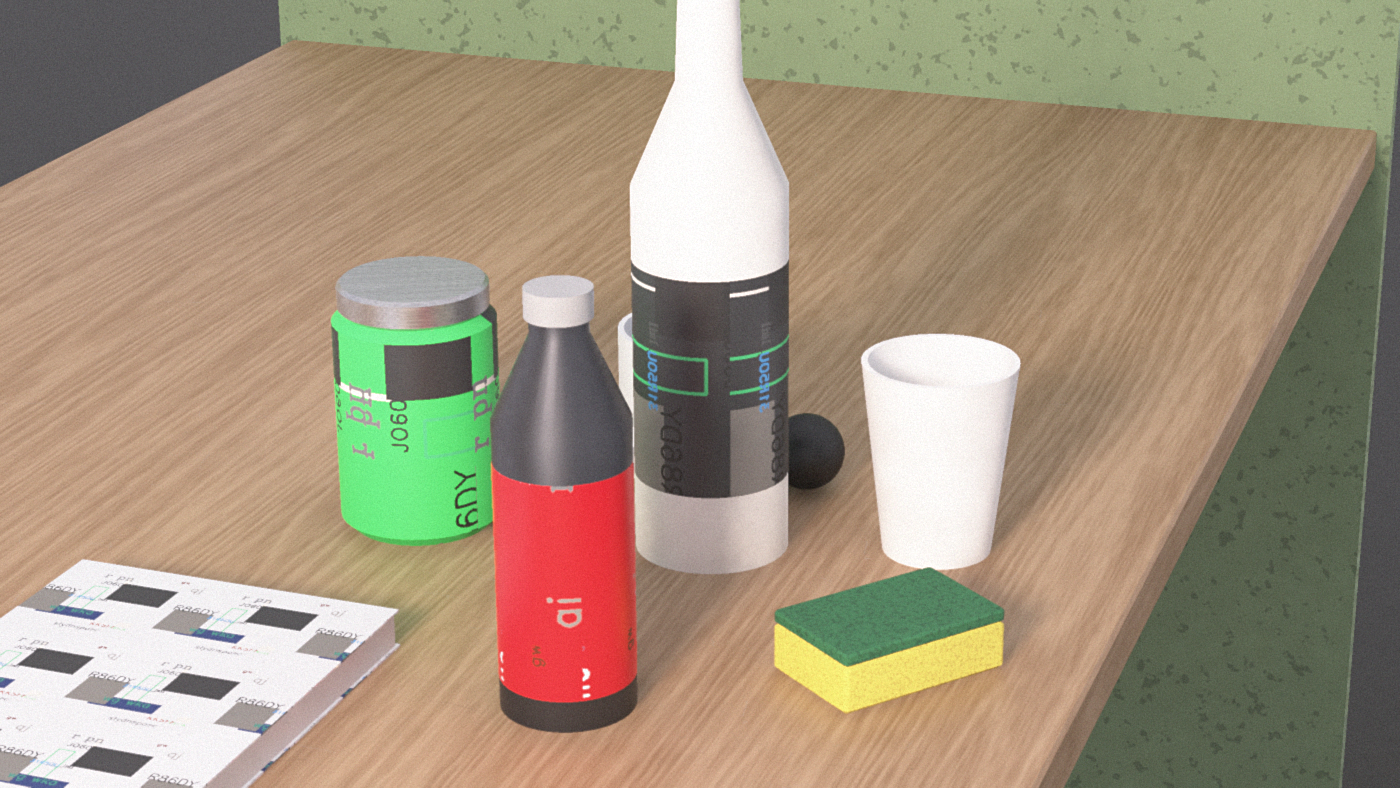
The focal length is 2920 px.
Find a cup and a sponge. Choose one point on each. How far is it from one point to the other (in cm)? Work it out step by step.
Cup: at (938, 444), depth ≈ 139.4 cm
Sponge: at (888, 639), depth ≈ 128.5 cm
Offset in the image plane ≈ 8.9 cm
Depth offset = 139.4 − 128.5 = 10.9 cm
Distance = √(offset in the image plane² + depth offset²) = √(8.9² + 10.9²) = 14.1 cm
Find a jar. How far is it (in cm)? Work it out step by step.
Location: (415, 398)
Edge pixels: (410, 256), (425, 545)
Size in pixels = √((425 − 410)² + (545 − 256)²) = 289 px
True size ≈ 14.5 cm
Distance from the camera = focal length × true size / size in pixels = 2920 × 14.5 / 289 = 146.5 cm
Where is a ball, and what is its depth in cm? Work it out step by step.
Location: (813, 451)
Edge pixels: (816, 414), (816, 487)
Size in pixels = 487 − 414 = 73 px
True size ≈ 3.8 cm
Distance from the camera = focal length × true size / size in pixels = 2920 × 3.8 / 73 = 152.0 cm
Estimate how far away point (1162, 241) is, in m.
1.91
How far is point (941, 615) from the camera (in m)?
1.31
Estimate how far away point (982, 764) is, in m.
1.24
